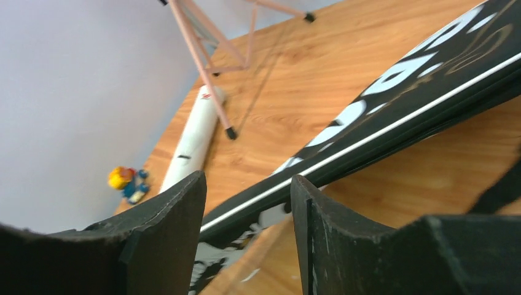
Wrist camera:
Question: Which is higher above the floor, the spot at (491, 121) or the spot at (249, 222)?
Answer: the spot at (249, 222)

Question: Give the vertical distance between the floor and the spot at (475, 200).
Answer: 0 mm

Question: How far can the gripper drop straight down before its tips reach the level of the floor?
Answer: 215 mm

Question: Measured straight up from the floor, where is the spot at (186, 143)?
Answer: 61 mm

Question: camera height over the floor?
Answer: 313 mm

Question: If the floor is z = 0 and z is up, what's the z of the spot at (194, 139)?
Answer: 51 mm

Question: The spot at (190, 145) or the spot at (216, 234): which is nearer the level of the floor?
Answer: the spot at (190, 145)

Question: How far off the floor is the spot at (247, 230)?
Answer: 159 mm

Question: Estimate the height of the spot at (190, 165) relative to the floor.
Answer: 43 mm

